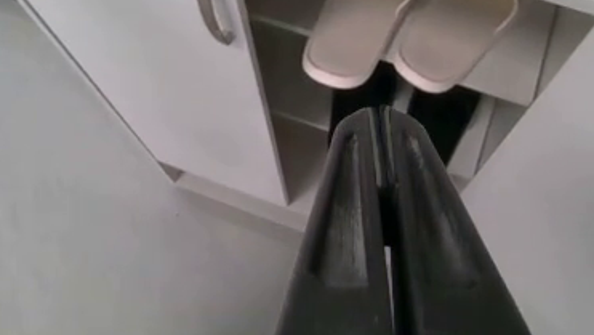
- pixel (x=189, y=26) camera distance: 51.7 cm
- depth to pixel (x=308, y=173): 100.9 cm
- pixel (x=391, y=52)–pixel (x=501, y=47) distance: 12.7 cm
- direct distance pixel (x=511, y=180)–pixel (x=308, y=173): 52.5 cm
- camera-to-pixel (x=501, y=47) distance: 56.6 cm
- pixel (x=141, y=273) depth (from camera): 114.5 cm
